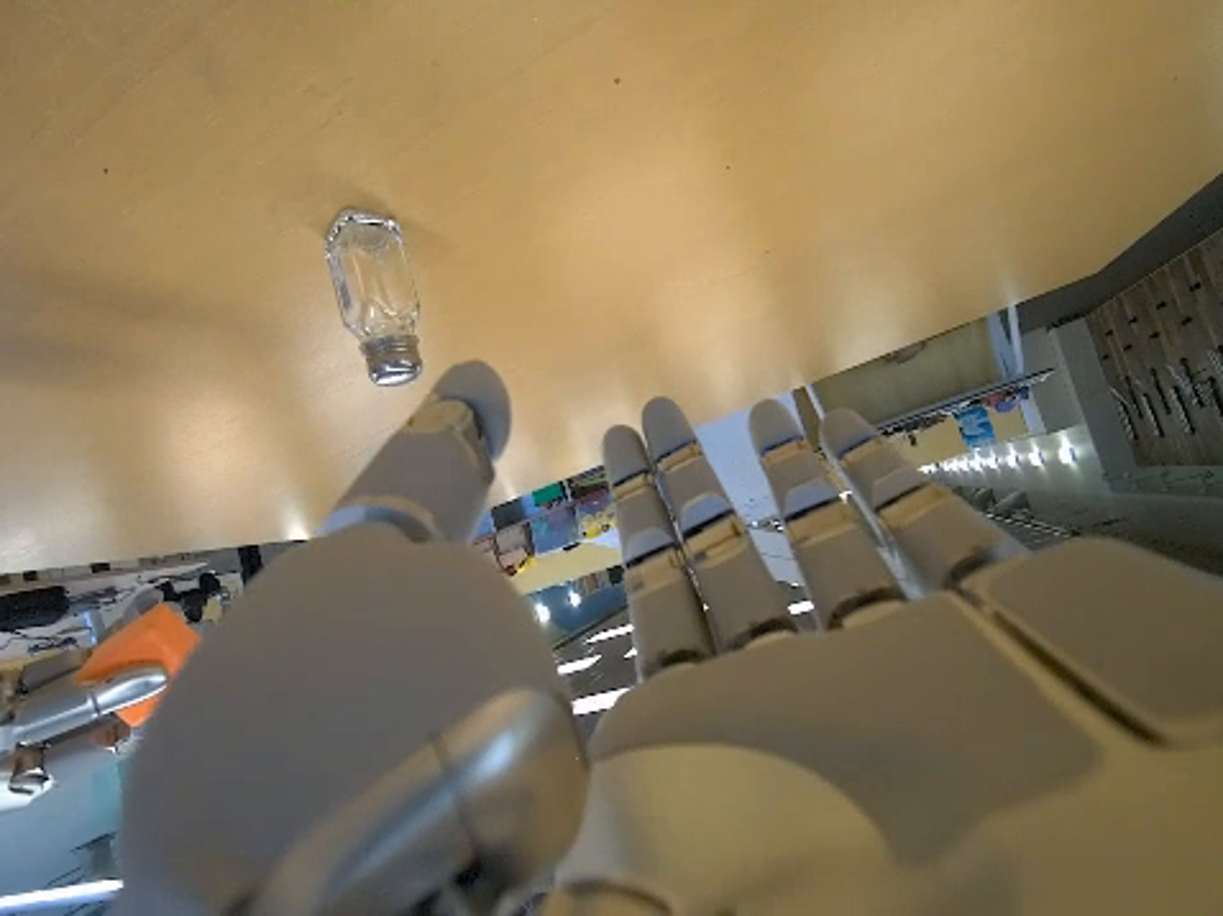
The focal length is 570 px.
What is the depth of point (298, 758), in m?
0.061
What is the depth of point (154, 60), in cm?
23.7
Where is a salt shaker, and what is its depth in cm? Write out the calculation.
Position in the image: (372, 292)
Edges: (338, 306), (415, 286)
Span in the image = sqrt((415 - 338)^2 + (306 - 286)^2) = 80 px
Real span ≈ 4.8 cm
Depth = focal length * real span / span in the image = 570 * 4.8 / 80 = 34.2 cm
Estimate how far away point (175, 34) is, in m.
0.230
